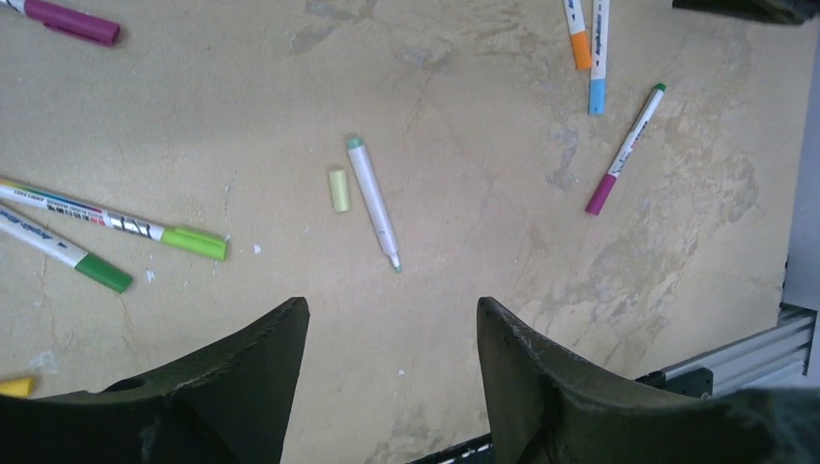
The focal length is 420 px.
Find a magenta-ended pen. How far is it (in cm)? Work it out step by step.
Position in the image: (607, 183)
Opposite edges: (591, 213), (662, 83)
Size in pixels = sqrt((662 - 591)^2 + (213 - 83)^2) = 148 px
Real size ≈ 14.0 cm
Distance from the camera = focal length * real size / size in pixels = 420 * 14.0 / 148 = 39.7 cm
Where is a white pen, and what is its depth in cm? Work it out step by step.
Position in the image: (360, 159)
Opposite edges: (353, 138), (397, 271)
Size in pixels = sqrt((397 - 353)^2 + (271 - 138)^2) = 140 px
Real size ≈ 11.1 cm
Distance from the camera = focal length * real size / size in pixels = 420 * 11.1 / 140 = 33.3 cm
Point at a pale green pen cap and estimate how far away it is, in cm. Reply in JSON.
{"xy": [180, 237], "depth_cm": 27.5}
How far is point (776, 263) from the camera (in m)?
0.527
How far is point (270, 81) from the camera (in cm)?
28.3
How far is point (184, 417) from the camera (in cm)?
6.6
